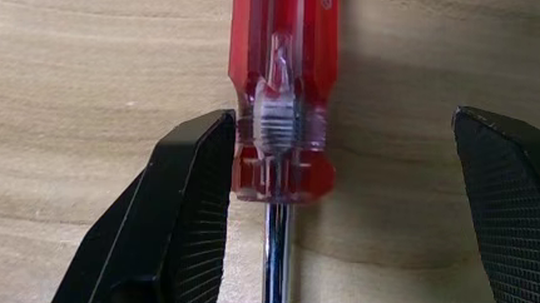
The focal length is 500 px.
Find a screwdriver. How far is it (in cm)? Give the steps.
Location: (282, 60)
Edges: (237, 92), (329, 94)
Size in pixels = sqrt((329 - 237)^2 + (94 - 92)^2) = 92 px
Real size: about 2.0 cm
Depth = focal length * real size / size in pixels = 500 * 2.0 / 92 = 10.9 cm
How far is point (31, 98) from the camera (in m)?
0.127
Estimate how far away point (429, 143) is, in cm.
11.6
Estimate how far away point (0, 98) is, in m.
0.128
